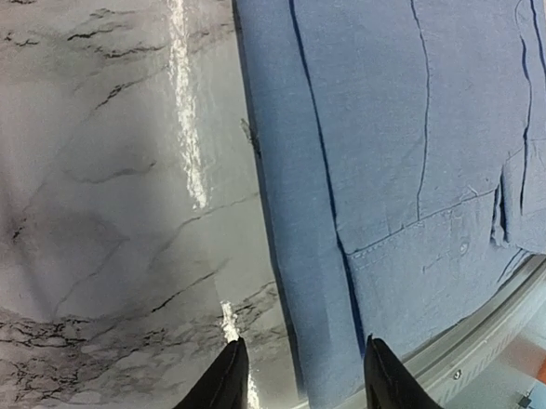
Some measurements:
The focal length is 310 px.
Where's the blue cloth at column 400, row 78 relative to you, gripper frame, all three ways?
A. right 4.0 cm, down 8.0 cm and forward 6.9 cm
B. left 4.0 cm, down 8.0 cm and forward 6.9 cm
C. right 4.0 cm, up 8.0 cm and forward 6.9 cm
D. left 4.0 cm, up 8.0 cm and forward 6.9 cm
C
